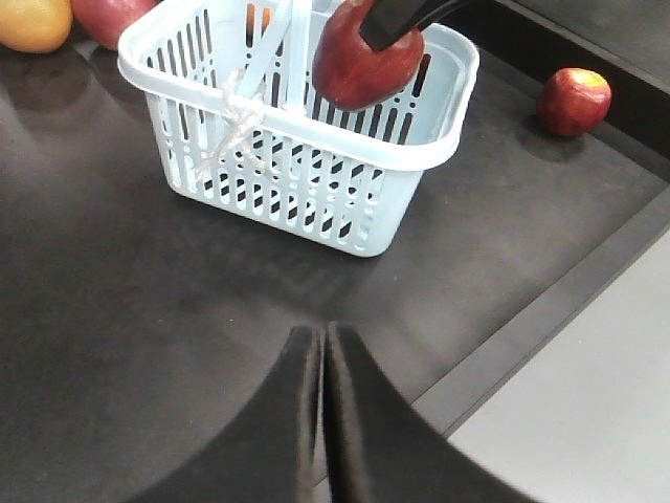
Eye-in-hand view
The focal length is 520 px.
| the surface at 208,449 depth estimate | 2.8 inches |
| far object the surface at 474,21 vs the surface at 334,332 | the surface at 474,21 |
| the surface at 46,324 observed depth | 15.4 inches |
